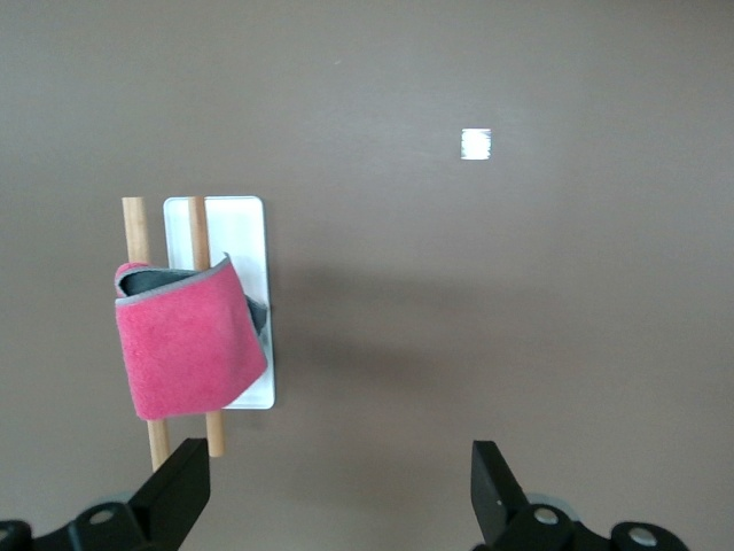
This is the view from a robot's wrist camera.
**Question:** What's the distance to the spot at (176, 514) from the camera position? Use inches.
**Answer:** 4.9 in

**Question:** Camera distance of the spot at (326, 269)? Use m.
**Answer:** 0.479 m

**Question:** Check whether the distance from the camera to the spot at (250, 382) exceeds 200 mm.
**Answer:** yes

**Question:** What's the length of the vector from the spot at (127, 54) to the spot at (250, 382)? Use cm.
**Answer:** 35.3 cm

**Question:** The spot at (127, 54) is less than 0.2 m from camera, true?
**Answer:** no

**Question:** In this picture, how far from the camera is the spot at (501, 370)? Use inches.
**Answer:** 19.4 in

